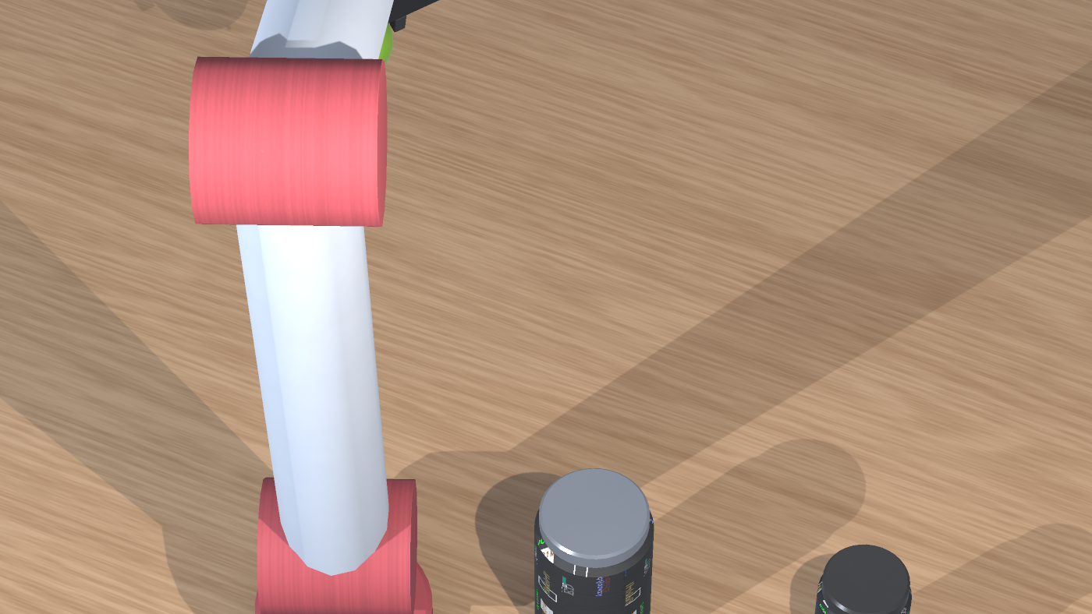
how far apart the jar at column 593, row 546 and the spot at column 551, row 542
In m, please.
roughly 0.03 meters

how far apart the spot at column 257, row 266 and the spot at column 859, row 545
In m, please.
roughly 0.57 meters

how far apart the spot at column 767, row 358 and the spot at column 474, row 450
In m, please.
roughly 0.25 meters

how far apart the spot at column 521, row 474 and the spot at column 379, row 554
In m, please.
roughly 0.25 meters

